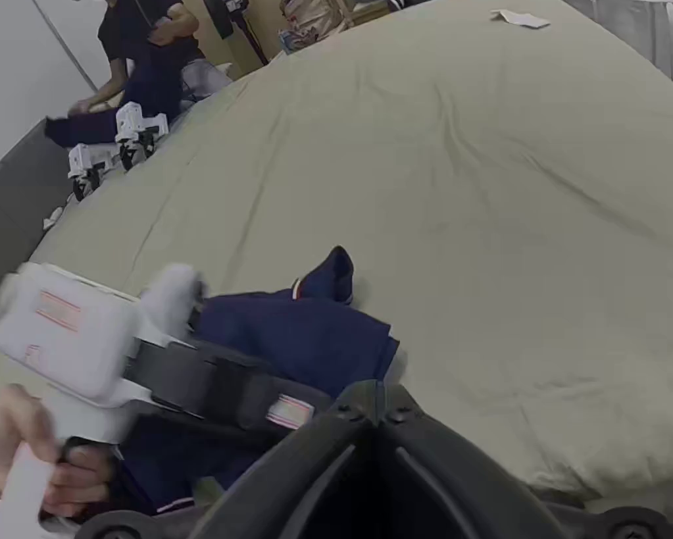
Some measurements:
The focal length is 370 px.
further back: the spot at <395, 341> or the spot at <558, 460>: The spot at <395, 341>.
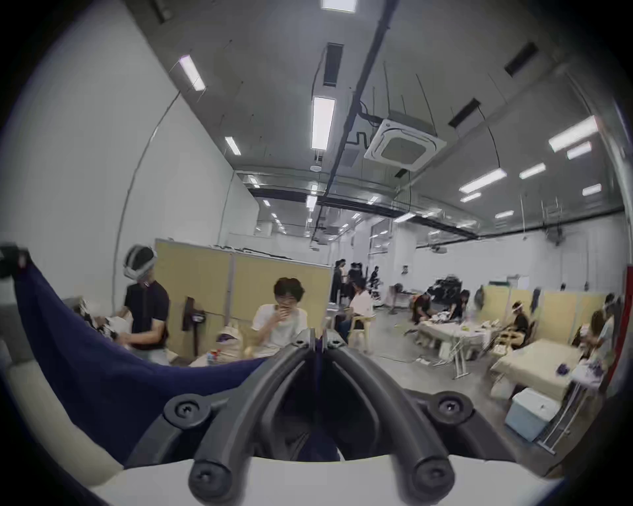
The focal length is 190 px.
further back: the spot at <180, 277> or the spot at <354, 341>: The spot at <354, 341>.
